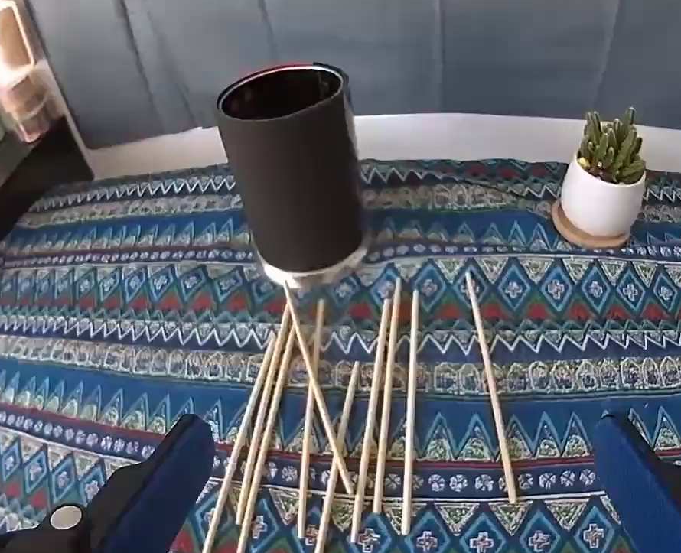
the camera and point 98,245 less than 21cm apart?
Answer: no
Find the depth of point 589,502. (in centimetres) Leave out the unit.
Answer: 26
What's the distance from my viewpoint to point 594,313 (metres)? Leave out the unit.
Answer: 0.36
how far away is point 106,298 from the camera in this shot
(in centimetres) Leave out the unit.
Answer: 45
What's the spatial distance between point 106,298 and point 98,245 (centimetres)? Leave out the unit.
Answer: 10
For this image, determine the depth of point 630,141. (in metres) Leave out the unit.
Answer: 0.34
